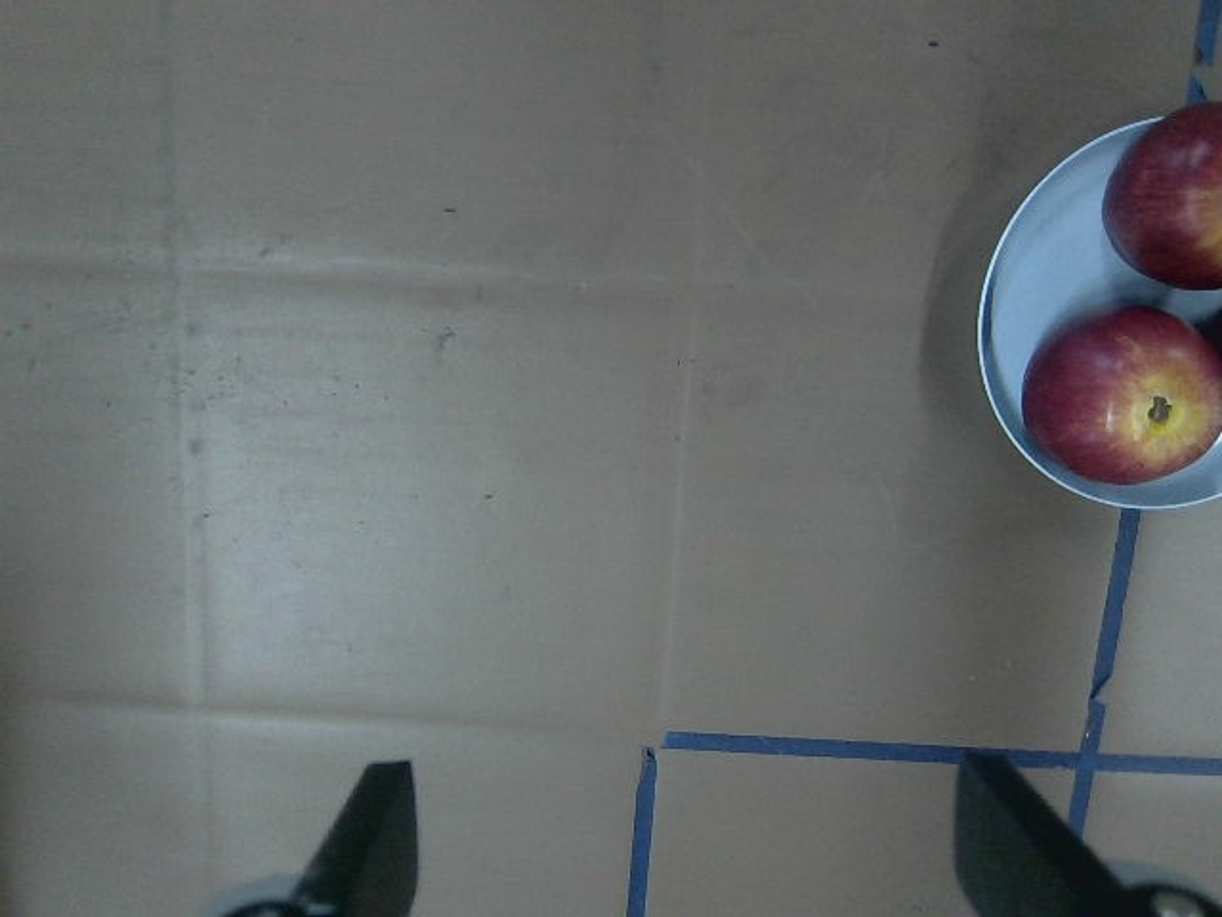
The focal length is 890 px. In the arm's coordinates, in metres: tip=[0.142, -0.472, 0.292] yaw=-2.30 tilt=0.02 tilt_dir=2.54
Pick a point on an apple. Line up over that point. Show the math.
Apple: pixel (1121, 386)
Going straight down, the gripper lands at: (642, 504)
Offset right in the picture: about 0.202 m
Offset up in the picture: about 0.059 m
Picture right, in the arm's axes = (cos(yaw), sin(yaw)) = (cos(-2.30), sin(-2.30)) = (-0.666, -0.746)
Picture up, in the arm's axes = (-sin(yaw), cos(yaw)) = (0.746, -0.666)
Move = offset right * picture right + offset up * picture up = 0.202 * (-0.666, -0.746) + 0.059 * (0.746, -0.666) = (-0.091, -0.190) m
Goal = tip + move = (0.142, -0.472) + (-0.091, -0.190) = (0.051, -0.662) m
Length of the move = sqrt((-0.091)^2 + (-0.190)^2) = 0.211 m
Lined up before moving (within 0.02 m)? 0.211 >= 0.02, so no
